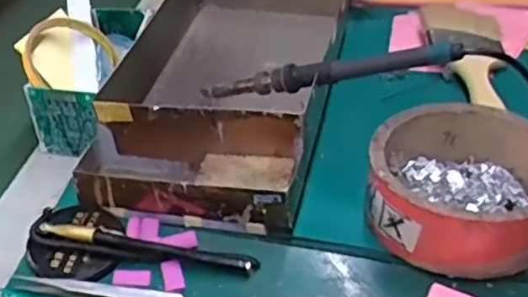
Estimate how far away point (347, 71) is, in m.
0.483
